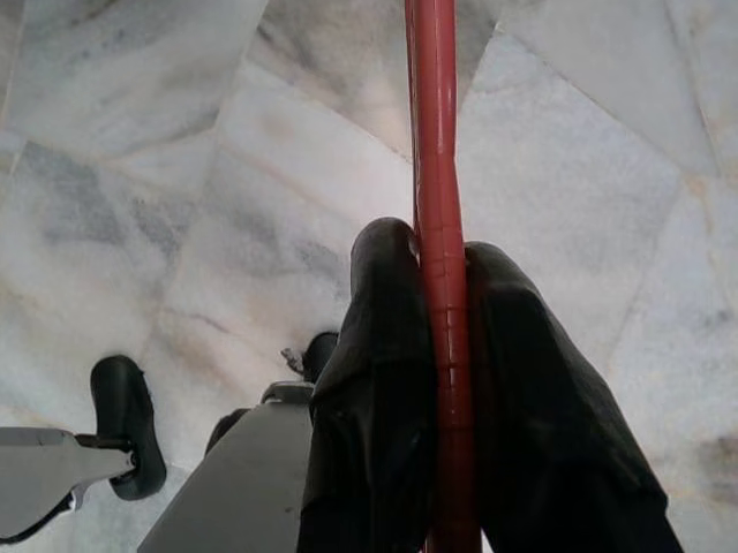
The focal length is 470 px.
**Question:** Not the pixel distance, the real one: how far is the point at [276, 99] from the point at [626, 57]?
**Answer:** 48.5 cm

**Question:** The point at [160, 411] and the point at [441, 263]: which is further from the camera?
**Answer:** The point at [160, 411]

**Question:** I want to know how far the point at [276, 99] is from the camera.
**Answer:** 63.3 cm

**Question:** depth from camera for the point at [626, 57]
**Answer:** 64.3 cm

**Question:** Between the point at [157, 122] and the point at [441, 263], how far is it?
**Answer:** 66.7 cm

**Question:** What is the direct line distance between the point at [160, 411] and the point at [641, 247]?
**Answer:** 68.5 cm

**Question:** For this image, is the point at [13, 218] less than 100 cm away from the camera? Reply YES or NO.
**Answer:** YES

